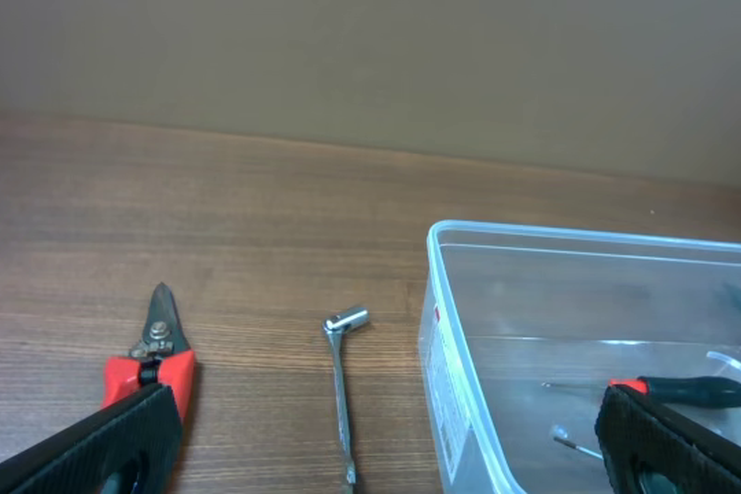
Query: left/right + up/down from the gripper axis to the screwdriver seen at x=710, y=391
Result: Right: 0.225 meters / down: 0.155 meters.
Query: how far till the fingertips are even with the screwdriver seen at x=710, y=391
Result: 0.165 meters.
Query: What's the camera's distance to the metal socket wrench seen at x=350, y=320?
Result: 0.326 meters.
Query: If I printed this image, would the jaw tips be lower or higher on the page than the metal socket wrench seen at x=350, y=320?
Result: Lower.
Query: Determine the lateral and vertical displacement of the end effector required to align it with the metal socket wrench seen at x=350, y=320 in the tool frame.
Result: Left: 0.030 meters / down: 0.118 meters.
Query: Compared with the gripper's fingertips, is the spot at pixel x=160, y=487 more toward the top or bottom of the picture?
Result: Bottom.
